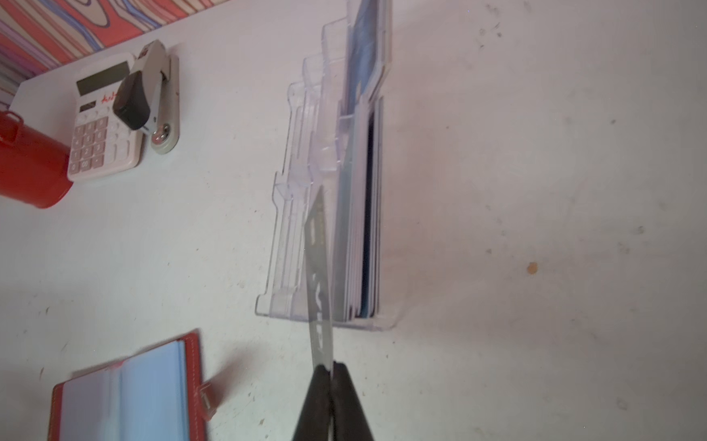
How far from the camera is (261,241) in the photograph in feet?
0.81

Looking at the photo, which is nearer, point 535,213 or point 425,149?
point 535,213

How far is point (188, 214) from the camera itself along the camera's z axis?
0.28 m

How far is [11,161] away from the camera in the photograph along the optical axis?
28.8cm

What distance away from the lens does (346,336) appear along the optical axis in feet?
0.67

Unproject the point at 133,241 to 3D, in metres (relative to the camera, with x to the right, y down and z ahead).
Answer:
(-0.249, 0.022, 0.284)

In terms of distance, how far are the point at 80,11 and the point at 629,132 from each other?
0.74 metres

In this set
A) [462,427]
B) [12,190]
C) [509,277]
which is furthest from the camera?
[12,190]

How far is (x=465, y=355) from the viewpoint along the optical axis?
18.5 centimetres

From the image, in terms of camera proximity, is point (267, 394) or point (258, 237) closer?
point (267, 394)

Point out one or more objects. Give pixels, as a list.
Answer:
- clear stand [290,242]
- grey card [318,268]

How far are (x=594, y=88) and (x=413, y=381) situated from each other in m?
0.24

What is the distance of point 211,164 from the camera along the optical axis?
293 millimetres

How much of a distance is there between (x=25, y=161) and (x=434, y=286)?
0.49 m

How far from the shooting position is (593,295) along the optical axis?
182 mm

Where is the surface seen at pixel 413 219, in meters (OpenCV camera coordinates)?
(0.046, -0.001, 0.222)

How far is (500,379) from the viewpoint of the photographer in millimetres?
177

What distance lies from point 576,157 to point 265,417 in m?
0.29
